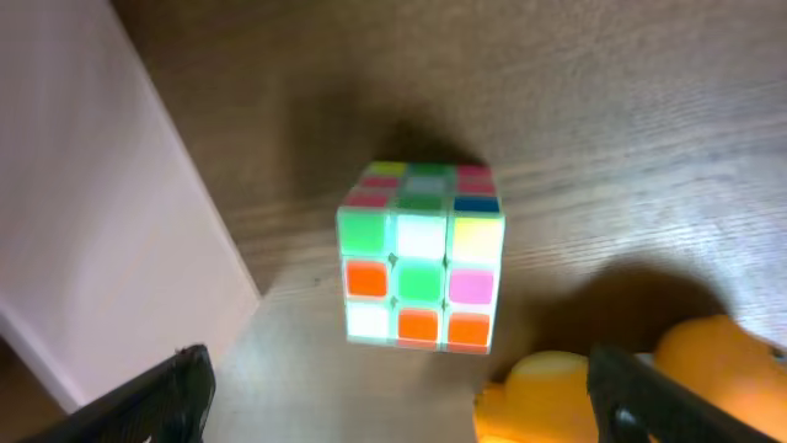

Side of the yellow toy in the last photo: right.
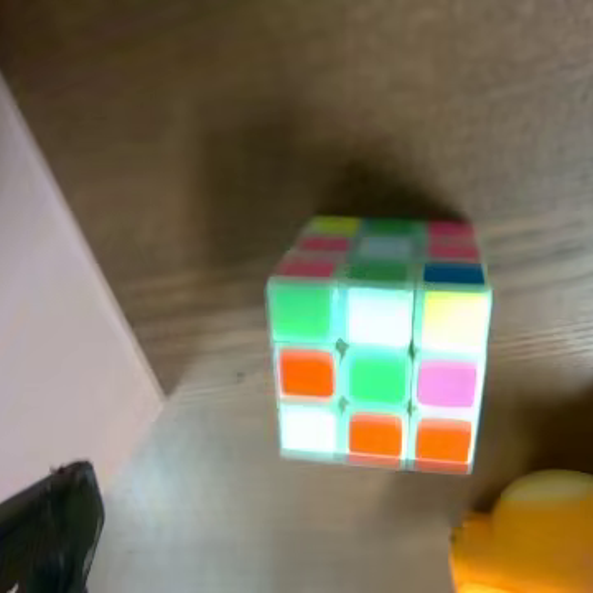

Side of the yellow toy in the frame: right.
